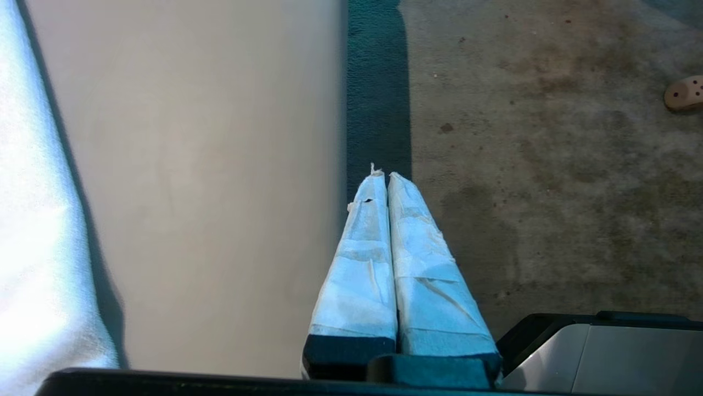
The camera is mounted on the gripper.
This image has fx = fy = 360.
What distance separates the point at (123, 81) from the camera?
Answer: approximately 23.1cm
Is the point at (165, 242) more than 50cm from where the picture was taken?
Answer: nope
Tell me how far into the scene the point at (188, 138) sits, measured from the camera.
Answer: approximately 22.8cm
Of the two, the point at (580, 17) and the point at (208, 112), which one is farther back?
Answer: the point at (580, 17)
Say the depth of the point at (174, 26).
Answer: approximately 23.8cm
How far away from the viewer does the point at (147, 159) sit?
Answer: approximately 22.4cm
